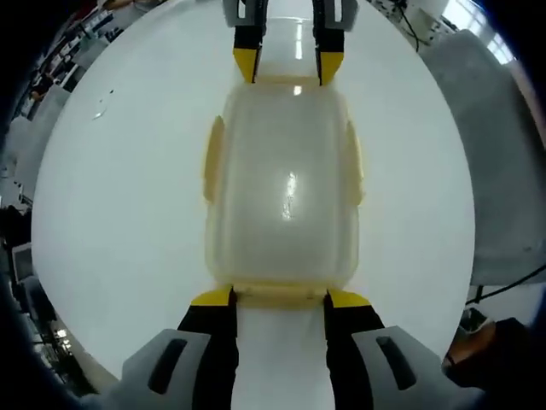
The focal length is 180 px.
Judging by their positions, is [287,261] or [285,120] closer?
[287,261]

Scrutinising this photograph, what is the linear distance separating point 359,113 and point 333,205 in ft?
0.327

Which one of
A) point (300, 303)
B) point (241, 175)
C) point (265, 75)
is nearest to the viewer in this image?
point (300, 303)

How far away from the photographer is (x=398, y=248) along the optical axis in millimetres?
127

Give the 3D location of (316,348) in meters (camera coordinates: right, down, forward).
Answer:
(0.032, 0.119, 0.114)

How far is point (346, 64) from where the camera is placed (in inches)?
6.40

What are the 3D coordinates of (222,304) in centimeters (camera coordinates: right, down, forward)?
(-3.0, 5.3, 8.3)

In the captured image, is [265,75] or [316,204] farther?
[265,75]

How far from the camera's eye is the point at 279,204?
0.129 m

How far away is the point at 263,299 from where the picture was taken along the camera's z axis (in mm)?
114

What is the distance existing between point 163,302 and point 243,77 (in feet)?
0.769

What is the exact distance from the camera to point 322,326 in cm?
11.7

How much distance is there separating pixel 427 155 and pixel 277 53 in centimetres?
21.2

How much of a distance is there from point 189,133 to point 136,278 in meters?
0.147

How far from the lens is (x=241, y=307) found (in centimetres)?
11.7

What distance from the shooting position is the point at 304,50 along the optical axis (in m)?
0.166

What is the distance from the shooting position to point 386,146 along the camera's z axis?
0.468 ft
